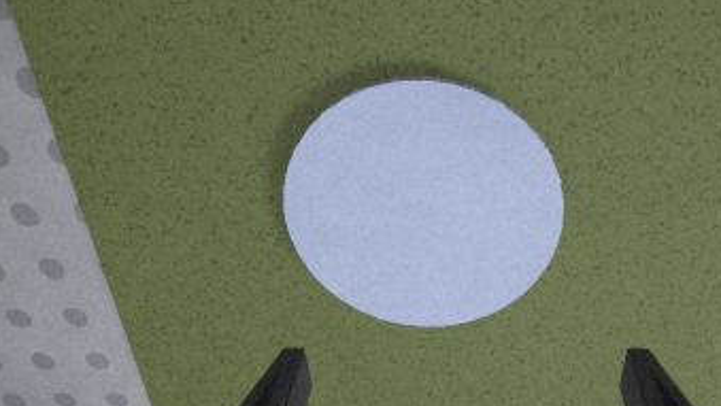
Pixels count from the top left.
Looking at this photo, what's the depth of the coaster at pixel x=424, y=200?
around 8.5 inches
I'm trying to figure out if the point at x=141, y=358 or the point at x=643, y=160 is closer to the camera. Which?
the point at x=643, y=160
Could you estimate how far the point at x=437, y=298 is from the camera?
around 9.3 inches
For this image, is the point at x=54, y=45 less than 4 inches away from the camera?
no
From this vantage point, how far off is the point at x=58, y=241?
around 10.1 inches
